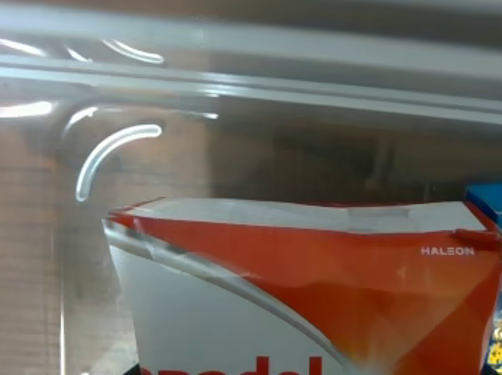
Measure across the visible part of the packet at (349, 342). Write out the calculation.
Actual span ≈ 5.6 cm
Endpoints: (137, 342), (483, 342)
Span in the image = 483 - 137 = 346 px
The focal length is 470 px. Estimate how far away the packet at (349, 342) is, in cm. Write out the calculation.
Distance = focal length × actual span / span in the image = 470 × 5.6 / 346 = 7.6 cm
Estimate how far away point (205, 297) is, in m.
0.07
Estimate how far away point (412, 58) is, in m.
0.12
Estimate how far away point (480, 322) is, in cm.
7.7
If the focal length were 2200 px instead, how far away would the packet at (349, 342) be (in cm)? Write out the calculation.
Distance = focal length × actual span / span in the image = 2200 × 5.6 / 346 = 35.6 cm
